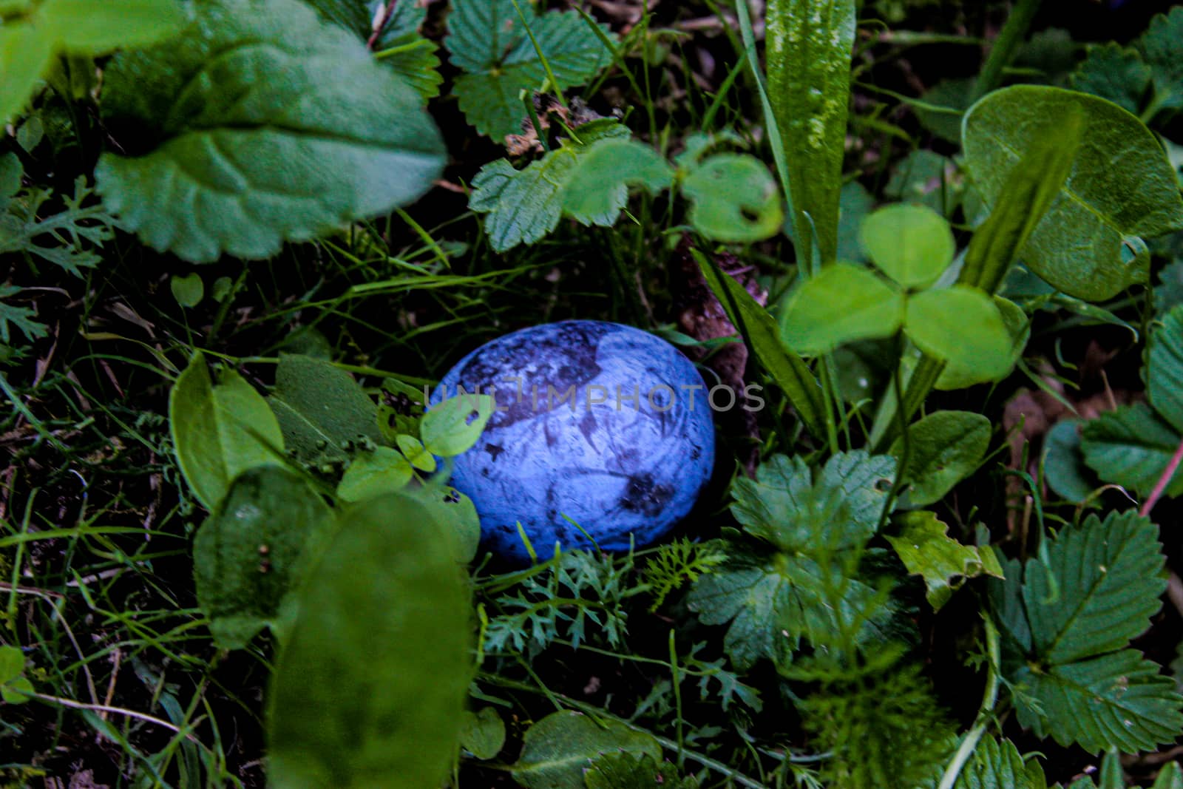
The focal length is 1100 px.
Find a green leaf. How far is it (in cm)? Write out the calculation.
Location: (798, 556)
Edge pixels: (733, 662), (861, 452)
Size in pixels = √((861 − 733)² + (662 − 452)²) = 246 px
Actual size ≈ 3.7 cm
Depth = focal length × actual size ÷ size in pixels = 1100 × 3.7 ÷ 246 = 16.5 cm
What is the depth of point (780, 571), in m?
0.165
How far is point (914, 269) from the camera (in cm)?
14.1
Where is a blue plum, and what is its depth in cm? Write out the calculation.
Location: (582, 437)
Edge pixels: (457, 458), (713, 425)
Size in pixels = √((713 − 457)² + (458 − 425)²) = 258 px
Actual size ≈ 3.9 cm
Depth = focal length × actual size ÷ size in pixels = 1100 × 3.9 ÷ 258 = 16.6 cm
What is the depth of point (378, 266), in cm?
19.6
